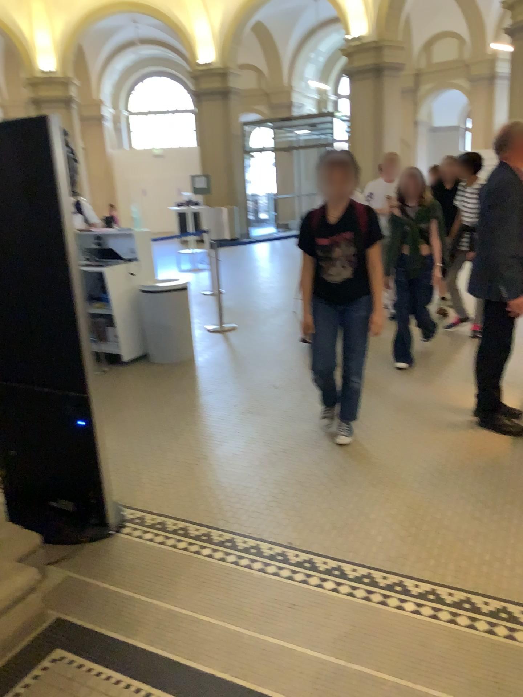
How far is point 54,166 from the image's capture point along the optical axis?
2.32 meters

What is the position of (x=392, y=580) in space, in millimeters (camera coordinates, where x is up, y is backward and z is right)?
(-912, -2258, 506)

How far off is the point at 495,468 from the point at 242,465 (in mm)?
1357

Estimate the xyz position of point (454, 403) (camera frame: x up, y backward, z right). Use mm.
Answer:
(-390, -3990, 1327)

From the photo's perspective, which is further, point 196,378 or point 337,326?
point 196,378

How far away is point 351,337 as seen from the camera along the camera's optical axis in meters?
3.34

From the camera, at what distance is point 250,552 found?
2.48 metres

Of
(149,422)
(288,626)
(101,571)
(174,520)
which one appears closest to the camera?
(288,626)

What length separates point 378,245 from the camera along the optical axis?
3.55 m

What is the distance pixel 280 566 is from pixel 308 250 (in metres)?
1.69

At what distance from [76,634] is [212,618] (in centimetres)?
49

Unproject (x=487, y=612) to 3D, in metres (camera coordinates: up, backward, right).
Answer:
(-0.95, -2.06, 0.80)

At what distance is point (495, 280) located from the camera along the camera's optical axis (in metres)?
3.17

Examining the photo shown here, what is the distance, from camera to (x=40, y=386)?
2668 mm

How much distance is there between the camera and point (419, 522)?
2.61 meters

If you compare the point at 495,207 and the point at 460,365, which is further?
the point at 460,365

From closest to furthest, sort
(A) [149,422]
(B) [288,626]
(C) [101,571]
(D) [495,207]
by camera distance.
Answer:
(B) [288,626] < (C) [101,571] < (D) [495,207] < (A) [149,422]

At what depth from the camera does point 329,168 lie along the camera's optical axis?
3047mm

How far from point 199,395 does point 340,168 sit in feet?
6.78

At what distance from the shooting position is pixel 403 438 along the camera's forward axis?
3.47 meters

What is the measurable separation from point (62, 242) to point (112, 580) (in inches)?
54.7

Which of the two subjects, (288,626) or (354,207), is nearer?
(288,626)

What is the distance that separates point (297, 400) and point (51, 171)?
2425mm
